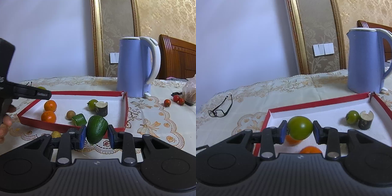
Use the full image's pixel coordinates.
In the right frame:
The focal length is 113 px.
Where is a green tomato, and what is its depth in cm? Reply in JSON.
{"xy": [300, 127], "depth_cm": 12.7}
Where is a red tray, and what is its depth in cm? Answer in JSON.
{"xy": [390, 111], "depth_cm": 20.7}
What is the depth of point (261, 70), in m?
0.867
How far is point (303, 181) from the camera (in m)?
0.041
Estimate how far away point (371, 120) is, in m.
0.209
